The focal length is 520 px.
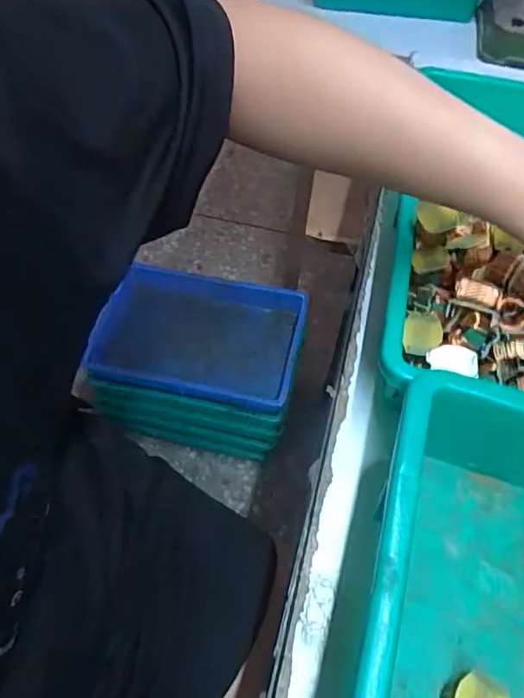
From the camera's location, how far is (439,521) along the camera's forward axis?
0.317m

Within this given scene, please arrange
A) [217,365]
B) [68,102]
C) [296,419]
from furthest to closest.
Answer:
[296,419], [217,365], [68,102]

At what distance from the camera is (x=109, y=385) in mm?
965

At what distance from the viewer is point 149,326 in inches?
39.41

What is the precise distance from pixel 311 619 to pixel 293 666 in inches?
0.97

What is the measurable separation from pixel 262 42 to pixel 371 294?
209 mm

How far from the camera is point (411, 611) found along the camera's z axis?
0.950 feet

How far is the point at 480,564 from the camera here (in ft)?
1.004

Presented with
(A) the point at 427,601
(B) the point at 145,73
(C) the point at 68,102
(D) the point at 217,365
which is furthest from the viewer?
(D) the point at 217,365

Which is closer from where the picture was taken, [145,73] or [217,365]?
[145,73]

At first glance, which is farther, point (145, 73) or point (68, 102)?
point (145, 73)

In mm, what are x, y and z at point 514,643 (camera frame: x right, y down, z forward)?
(136, 158, 283)

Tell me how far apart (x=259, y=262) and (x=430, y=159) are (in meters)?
1.184

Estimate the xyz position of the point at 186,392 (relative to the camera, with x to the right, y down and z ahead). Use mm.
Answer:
(-134, 78, 935)

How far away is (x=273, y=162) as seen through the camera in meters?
1.660

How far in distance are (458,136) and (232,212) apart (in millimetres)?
1345

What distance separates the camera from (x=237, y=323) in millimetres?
1027

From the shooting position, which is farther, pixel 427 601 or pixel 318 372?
pixel 318 372

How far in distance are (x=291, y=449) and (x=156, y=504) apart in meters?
0.704

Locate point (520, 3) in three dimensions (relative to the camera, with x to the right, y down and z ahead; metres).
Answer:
(0.349, -0.465, 0.707)

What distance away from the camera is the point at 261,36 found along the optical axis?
0.286 meters

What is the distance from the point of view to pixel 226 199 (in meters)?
1.561

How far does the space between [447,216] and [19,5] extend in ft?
0.898
